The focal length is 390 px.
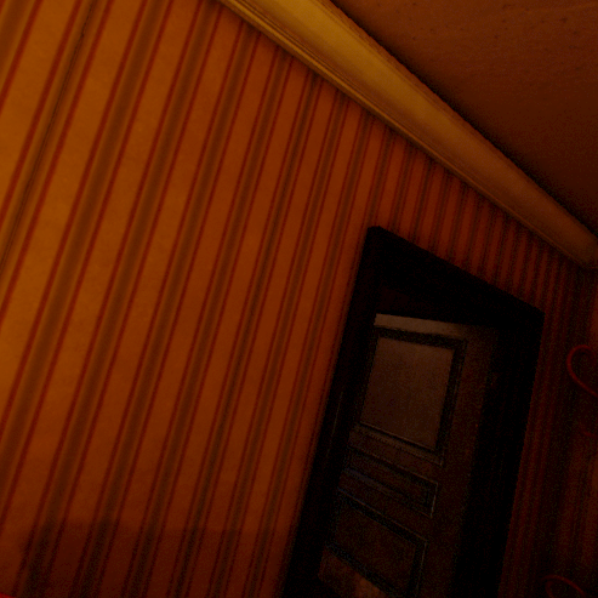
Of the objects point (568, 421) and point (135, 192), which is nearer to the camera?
point (135, 192)

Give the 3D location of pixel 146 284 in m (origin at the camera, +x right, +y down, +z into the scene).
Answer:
(-0.52, -0.05, 1.38)

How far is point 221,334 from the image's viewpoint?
4.99 ft

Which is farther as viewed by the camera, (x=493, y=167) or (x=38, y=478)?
(x=493, y=167)

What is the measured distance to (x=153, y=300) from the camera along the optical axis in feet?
4.57

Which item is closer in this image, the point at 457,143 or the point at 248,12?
the point at 248,12

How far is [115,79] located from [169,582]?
1.77 m

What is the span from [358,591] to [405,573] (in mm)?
476

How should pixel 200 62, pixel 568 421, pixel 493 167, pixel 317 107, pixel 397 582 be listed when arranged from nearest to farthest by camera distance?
pixel 200 62
pixel 317 107
pixel 493 167
pixel 397 582
pixel 568 421

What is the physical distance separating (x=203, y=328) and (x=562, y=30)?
178cm

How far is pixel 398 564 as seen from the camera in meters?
2.72

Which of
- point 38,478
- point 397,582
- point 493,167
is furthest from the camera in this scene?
point 397,582

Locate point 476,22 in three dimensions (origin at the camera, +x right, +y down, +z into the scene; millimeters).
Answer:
(706, -1097, 1512)

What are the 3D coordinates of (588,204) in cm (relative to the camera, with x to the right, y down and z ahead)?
(199, -65, 255)

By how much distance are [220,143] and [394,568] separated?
298 centimetres

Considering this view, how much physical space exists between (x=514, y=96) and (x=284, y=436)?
6.30 ft

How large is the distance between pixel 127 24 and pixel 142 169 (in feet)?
1.53

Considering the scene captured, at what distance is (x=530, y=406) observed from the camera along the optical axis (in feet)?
8.96

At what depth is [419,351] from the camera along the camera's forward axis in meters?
3.04

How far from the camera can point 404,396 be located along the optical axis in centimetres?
303

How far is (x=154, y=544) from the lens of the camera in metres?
1.41

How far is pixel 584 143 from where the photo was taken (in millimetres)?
1996

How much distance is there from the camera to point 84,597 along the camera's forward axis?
1.30 metres
